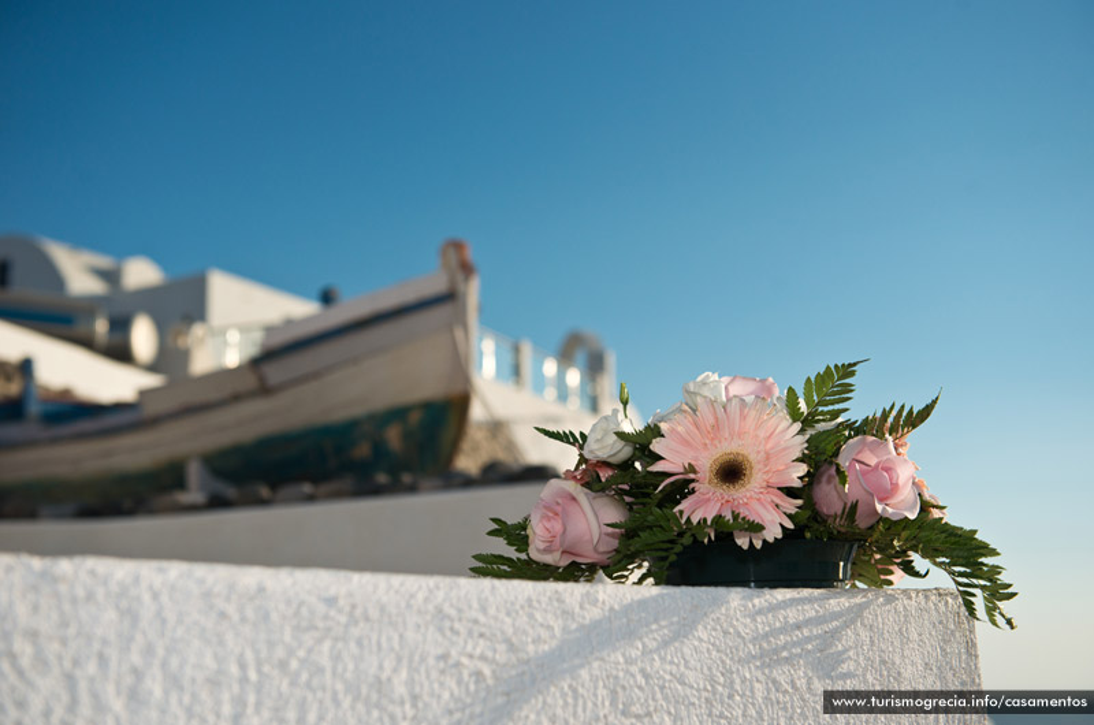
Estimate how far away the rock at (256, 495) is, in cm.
501.2
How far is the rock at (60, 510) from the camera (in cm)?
590.6
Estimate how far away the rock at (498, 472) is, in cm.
425.8
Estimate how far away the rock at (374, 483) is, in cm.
464.5
